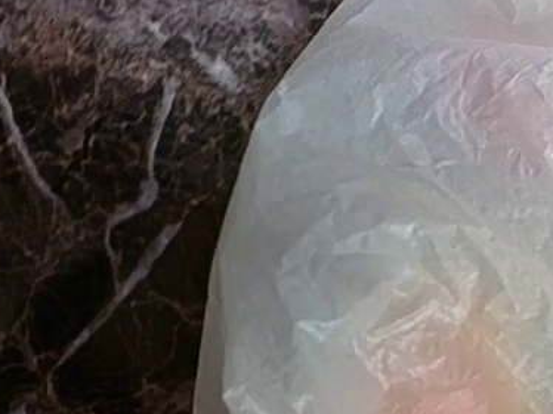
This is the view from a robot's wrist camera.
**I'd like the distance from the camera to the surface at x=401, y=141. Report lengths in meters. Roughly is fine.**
0.15 meters

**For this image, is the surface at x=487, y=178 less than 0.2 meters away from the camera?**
yes

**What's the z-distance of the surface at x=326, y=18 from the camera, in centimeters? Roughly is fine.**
15 centimeters

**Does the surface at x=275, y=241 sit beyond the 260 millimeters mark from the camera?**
no

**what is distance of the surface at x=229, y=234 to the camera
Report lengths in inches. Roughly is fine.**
5 inches

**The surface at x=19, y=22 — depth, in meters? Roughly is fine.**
0.09 meters

